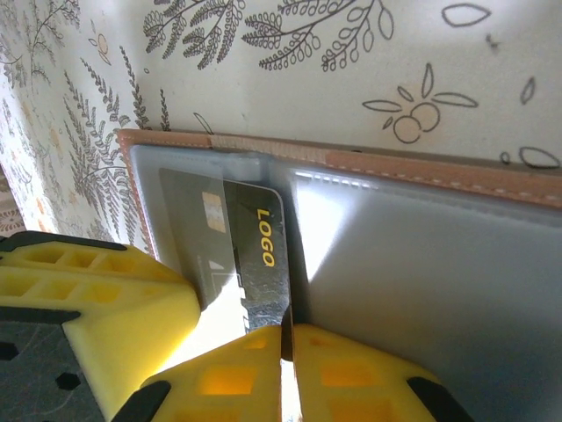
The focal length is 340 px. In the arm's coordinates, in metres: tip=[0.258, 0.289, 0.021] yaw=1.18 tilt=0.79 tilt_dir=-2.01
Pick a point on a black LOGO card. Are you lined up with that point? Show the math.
Black LOGO card: at (259, 255)
Where the gripper would land, going straight down: (310, 323)
Offset right in the image ≈ -0.012 m
Offset up in the image ≈ 0.021 m
Image right, in the arm's axes = (cos(yaw), sin(yaw)) = (cos(1.18), sin(1.18)) = (0.381, 0.925)
Image up, in the arm's axes = (-sin(yaw), cos(yaw)) = (-0.925, 0.381)
Move = offset right × image right + offset up × image up = -0.012 × (0.381, 0.925) + 0.021 × (-0.925, 0.381) = (-0.024, -0.003) m
Target = tip + move = (0.258, 0.289) + (-0.024, -0.003) = (0.234, 0.286) m
Distance to move = √((-0.024)² + (-0.003)²) = 0.024 m
Lined up (within 0.02 m)? 0.024 ≥ 0.02, so no
